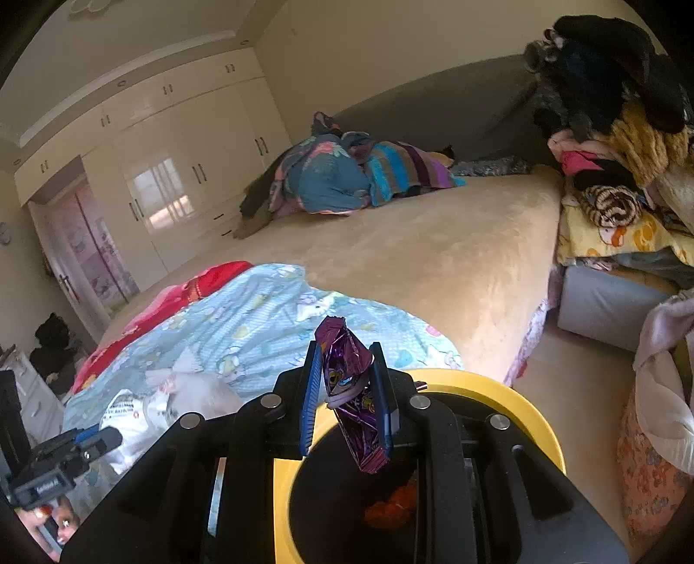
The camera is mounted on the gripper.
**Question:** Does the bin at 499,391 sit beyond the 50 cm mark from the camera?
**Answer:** no

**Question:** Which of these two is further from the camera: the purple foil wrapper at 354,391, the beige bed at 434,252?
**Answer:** the beige bed

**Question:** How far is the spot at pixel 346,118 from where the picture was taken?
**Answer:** 185.9 cm

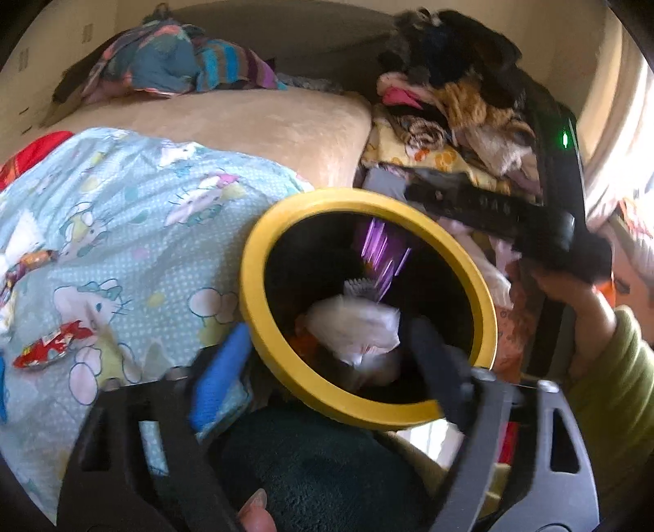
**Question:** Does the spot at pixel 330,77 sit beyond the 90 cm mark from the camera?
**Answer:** yes

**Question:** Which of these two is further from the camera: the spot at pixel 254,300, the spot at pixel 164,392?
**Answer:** the spot at pixel 254,300

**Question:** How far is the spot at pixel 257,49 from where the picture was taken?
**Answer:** 110.6 cm

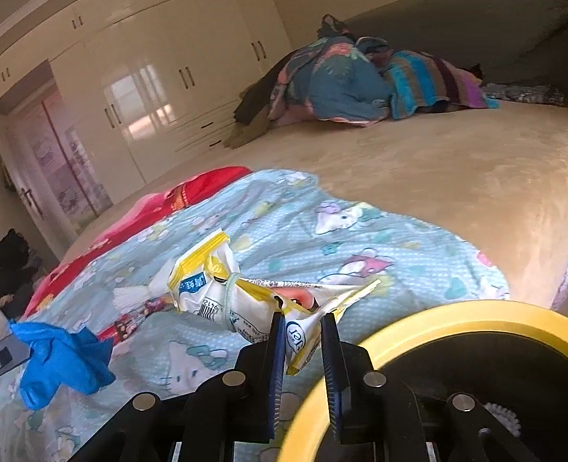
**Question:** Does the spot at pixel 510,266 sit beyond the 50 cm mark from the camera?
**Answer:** no

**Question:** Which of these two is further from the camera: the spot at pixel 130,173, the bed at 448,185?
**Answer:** the spot at pixel 130,173

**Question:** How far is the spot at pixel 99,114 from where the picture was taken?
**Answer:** 223.9 cm

